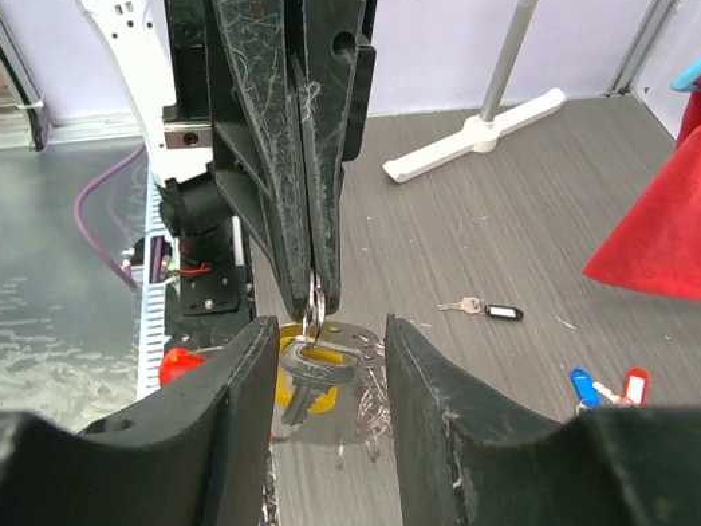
please estimate depth for pixel 284,91
Answer in millimeters. Leave out the unit. -> 154
please estimate depth for pixel 459,440
Answer in millimeters. Leave out the unit. -> 64
please estimate depth for pixel 245,362
Answer in millimeters. Leave out the unit. -> 104
please estimate depth for pixel 635,197
Answer in millimeters. Leave out the unit. -> 788
please estimate depth for pixel 11,70
Answer in millimeters. Leave out the unit. -> 735
please estimate depth for pixel 244,205
Answer in millimeters. Leave out the unit. -> 195
